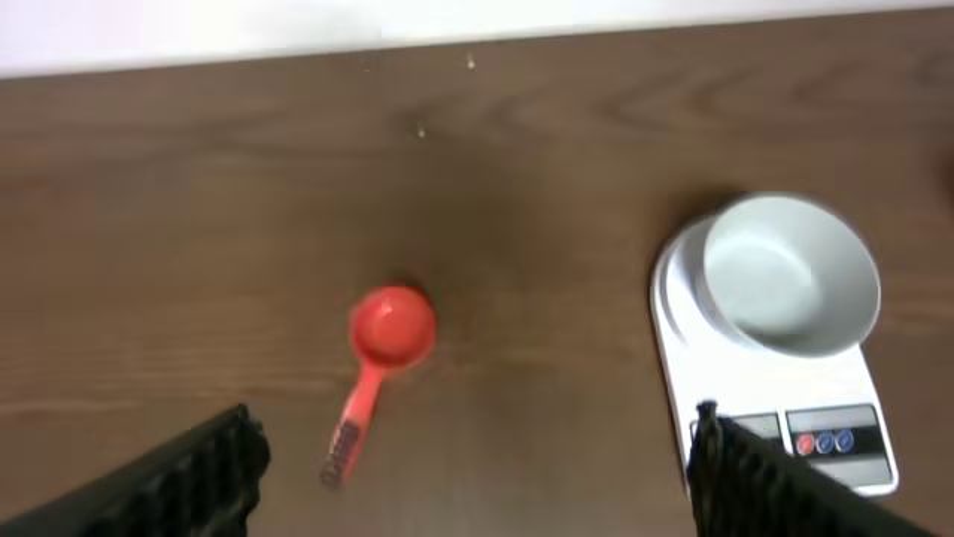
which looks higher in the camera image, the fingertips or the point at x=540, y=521 the fingertips
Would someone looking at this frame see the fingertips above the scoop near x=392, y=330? no
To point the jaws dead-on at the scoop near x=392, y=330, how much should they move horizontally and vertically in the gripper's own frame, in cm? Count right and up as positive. (-7.1, -14.6)
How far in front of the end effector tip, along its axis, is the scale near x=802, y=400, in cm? 20.9
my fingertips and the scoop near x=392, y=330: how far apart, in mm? 307
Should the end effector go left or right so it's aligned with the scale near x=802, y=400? right
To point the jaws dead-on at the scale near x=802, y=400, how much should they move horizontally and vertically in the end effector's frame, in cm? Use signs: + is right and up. (24.1, -17.4)
